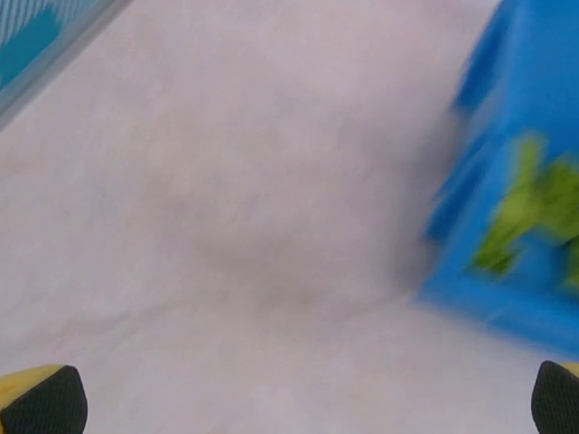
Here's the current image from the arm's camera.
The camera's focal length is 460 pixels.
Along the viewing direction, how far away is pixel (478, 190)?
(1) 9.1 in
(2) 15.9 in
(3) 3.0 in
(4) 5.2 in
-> 1
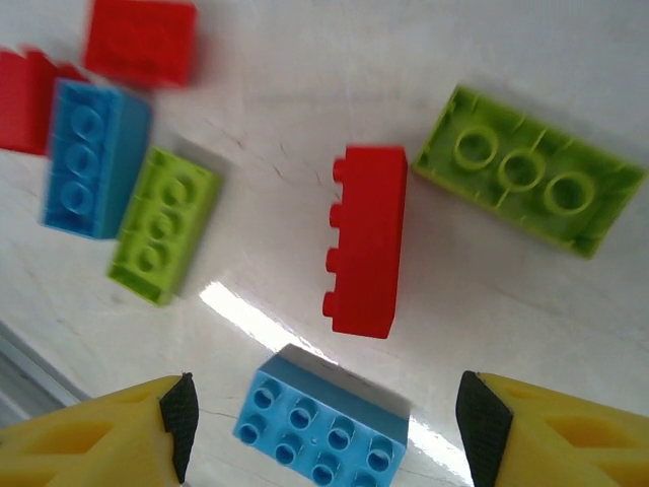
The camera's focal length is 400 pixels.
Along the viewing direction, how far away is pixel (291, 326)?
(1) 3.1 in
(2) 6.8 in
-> 2
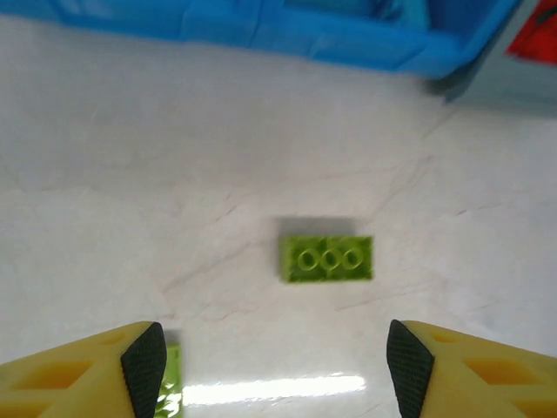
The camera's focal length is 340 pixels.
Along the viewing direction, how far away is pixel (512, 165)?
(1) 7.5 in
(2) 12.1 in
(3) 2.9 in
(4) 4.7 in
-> 2
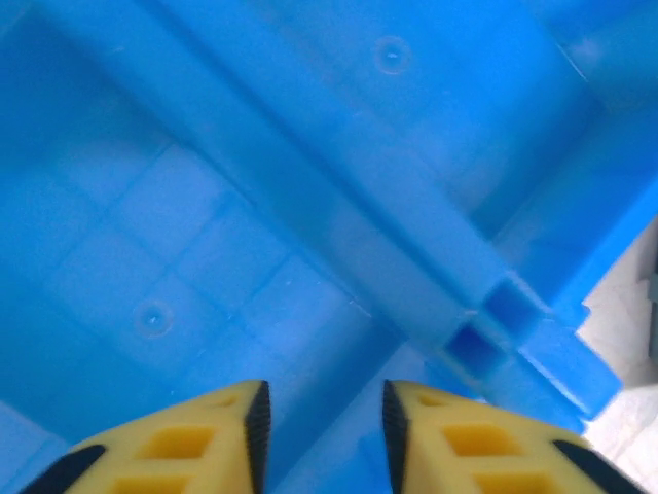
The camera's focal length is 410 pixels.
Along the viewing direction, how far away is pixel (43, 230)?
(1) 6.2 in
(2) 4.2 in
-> 1
